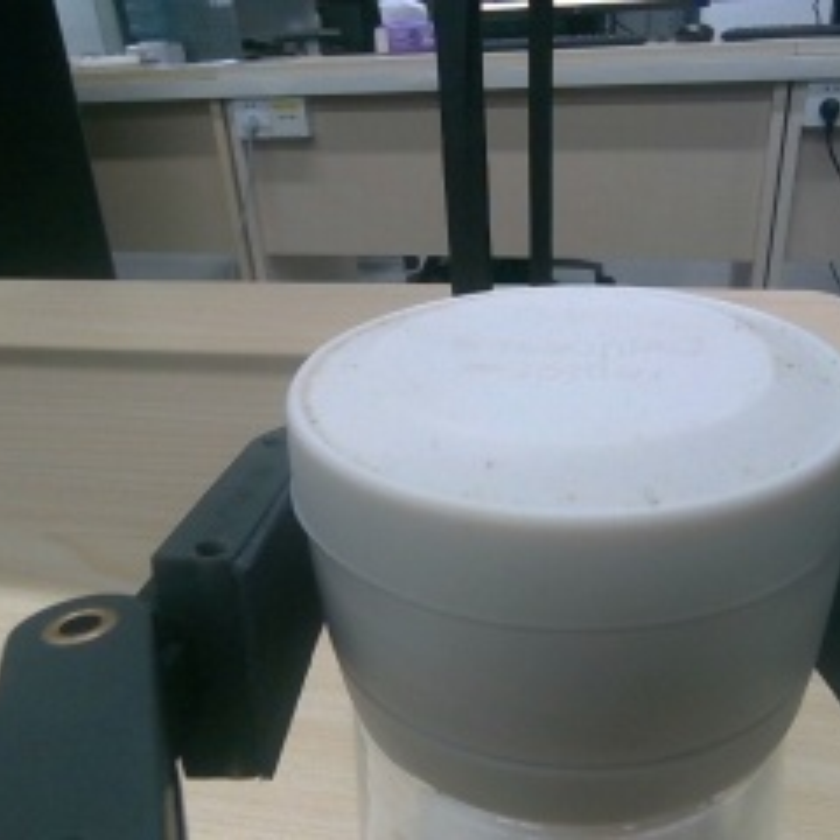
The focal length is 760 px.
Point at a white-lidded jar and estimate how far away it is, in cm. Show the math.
Position in the image: (579, 446)
Edge pixels: (316, 556), (838, 556)
Span in pixels = 838 - 316 = 522 px
Actual span ~ 4.6 cm
Distance = focal length * actual span / span in pixels = 760 * 4.6 / 522 = 6.7 cm
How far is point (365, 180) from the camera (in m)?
1.601
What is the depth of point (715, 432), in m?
0.064
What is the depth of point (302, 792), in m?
0.191
